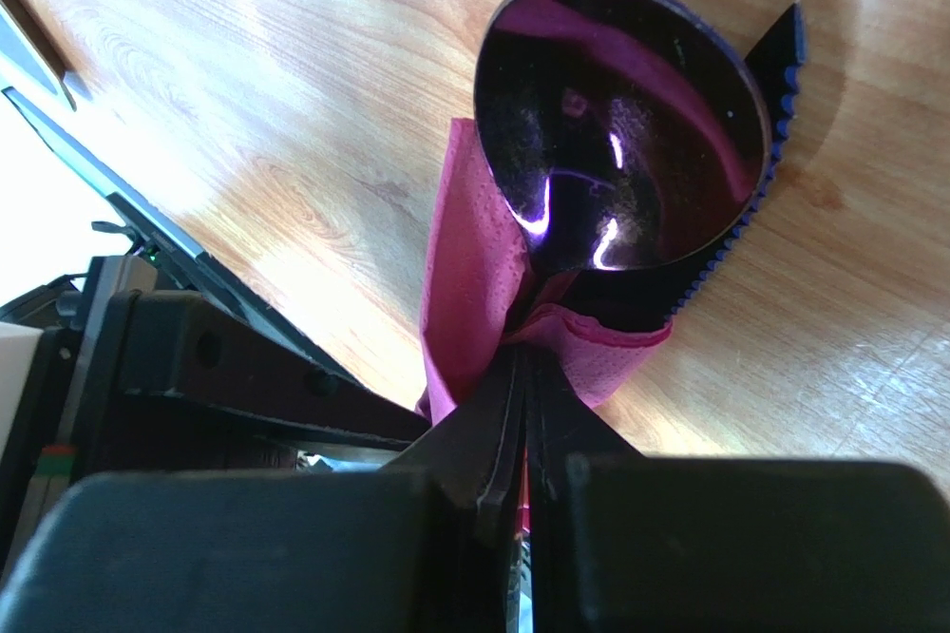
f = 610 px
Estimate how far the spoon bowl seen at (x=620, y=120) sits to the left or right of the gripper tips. 0.013 m right or so.
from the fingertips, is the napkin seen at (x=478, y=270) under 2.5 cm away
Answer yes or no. No
